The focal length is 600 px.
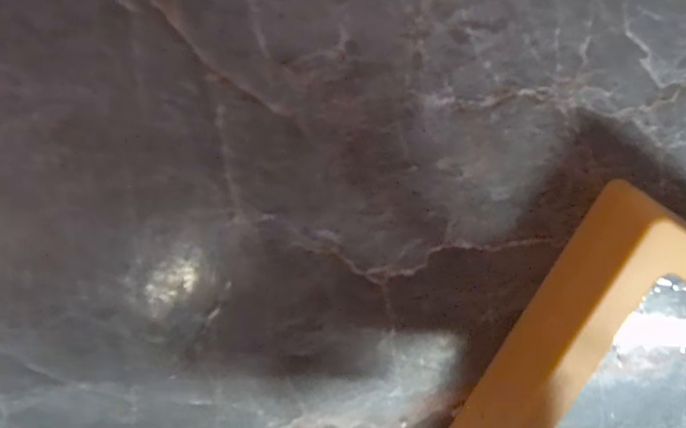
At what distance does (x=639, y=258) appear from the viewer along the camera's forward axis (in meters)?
0.09

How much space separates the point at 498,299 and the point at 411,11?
54 mm

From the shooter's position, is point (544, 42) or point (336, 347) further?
point (336, 347)

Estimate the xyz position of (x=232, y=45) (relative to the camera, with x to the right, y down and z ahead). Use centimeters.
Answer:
(-1.7, -2.6, 10.1)

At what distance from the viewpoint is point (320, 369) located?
12.1 centimetres

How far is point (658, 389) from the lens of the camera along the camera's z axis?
11.9cm

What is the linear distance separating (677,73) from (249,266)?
0.275 feet

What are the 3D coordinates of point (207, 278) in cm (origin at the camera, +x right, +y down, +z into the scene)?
(-2.2, 1.0, 11.6)

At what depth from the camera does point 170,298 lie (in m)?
0.12

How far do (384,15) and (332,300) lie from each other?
0.163ft

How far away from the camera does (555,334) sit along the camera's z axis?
0.10 metres

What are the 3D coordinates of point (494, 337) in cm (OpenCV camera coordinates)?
(3.0, 2.3, 11.7)

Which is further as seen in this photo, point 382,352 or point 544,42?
point 382,352

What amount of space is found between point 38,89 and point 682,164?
11.0 cm

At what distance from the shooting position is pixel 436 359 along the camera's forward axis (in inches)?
4.70

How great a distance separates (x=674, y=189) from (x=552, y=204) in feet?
0.08

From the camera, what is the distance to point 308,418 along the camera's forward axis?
4.93 inches

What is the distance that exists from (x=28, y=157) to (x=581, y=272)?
93mm

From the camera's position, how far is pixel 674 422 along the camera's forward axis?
122 mm

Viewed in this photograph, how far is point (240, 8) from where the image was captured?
99 mm
